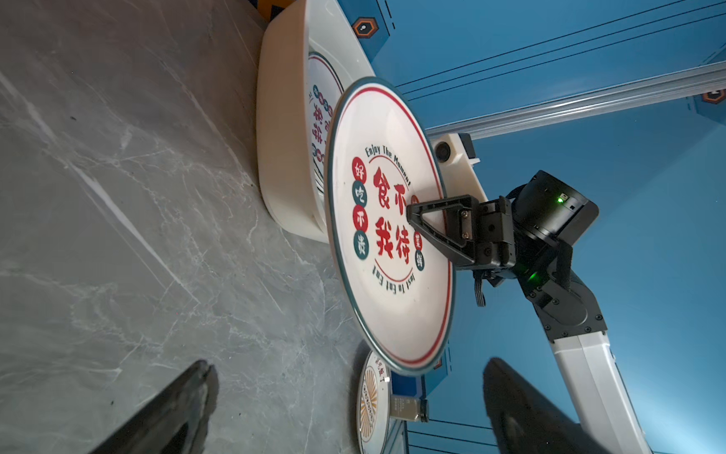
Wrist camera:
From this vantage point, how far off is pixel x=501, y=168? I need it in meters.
0.804m
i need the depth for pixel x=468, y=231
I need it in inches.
11.0in
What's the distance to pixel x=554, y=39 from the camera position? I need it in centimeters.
51.7cm
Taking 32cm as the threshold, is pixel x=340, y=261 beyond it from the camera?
Nope
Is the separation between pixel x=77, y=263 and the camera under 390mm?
Yep
